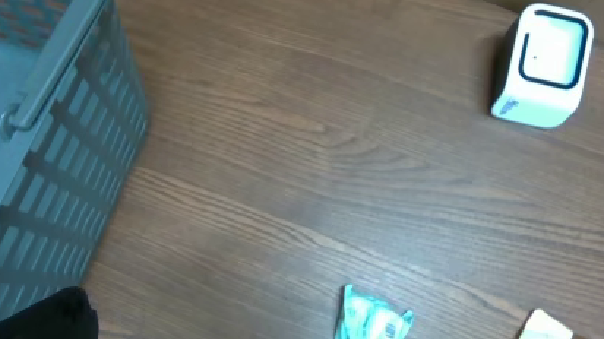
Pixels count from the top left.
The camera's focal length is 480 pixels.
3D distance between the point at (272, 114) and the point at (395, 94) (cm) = 15.4
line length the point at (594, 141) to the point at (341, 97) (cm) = 32.6
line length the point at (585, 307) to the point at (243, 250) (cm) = 38.8
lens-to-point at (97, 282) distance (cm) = 51.1
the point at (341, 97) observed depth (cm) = 57.8
